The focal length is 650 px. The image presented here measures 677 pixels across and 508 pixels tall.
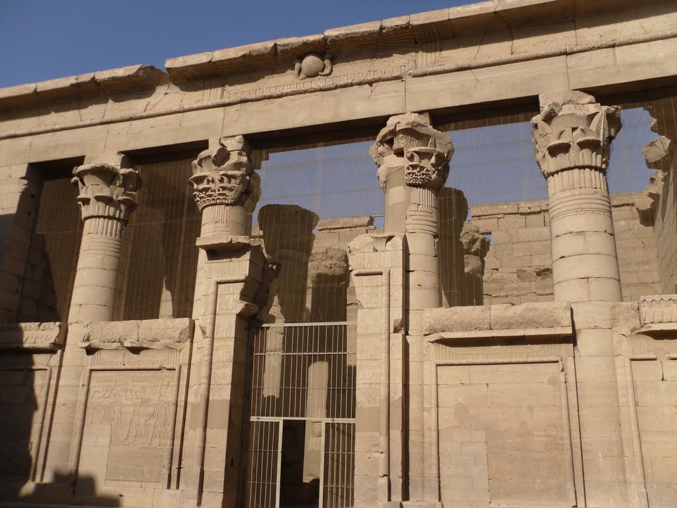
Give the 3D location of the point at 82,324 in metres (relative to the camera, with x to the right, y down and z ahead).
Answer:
(-4.44, 1.22, 11.30)

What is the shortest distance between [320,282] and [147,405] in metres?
7.12

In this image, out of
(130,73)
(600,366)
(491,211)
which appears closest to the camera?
(600,366)

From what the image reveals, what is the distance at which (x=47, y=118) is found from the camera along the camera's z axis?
13.1 m

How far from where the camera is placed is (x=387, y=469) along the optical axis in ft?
29.2

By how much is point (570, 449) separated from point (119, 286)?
9546 mm

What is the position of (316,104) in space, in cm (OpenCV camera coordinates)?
(-38, -258, 1120)

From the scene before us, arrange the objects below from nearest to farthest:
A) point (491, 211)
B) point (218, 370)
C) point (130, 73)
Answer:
point (218, 370) < point (130, 73) < point (491, 211)

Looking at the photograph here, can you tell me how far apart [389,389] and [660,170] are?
7726 mm

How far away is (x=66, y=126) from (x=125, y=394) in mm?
5556

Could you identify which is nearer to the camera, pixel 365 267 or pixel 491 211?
pixel 365 267

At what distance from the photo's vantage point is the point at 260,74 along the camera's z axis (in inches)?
465

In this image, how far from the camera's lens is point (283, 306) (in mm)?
15000

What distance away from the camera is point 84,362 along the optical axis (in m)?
11.1

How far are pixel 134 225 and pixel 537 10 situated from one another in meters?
8.84

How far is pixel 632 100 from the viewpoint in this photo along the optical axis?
9.96 metres

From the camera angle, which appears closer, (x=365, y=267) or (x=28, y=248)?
(x=365, y=267)

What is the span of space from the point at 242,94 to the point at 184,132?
129cm

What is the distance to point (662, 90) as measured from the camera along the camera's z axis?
9.83 m

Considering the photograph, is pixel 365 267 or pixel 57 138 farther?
pixel 57 138

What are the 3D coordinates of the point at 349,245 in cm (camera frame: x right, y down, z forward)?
(17, -14, 1010)

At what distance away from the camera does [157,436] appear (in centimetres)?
1027

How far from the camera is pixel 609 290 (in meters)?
8.88
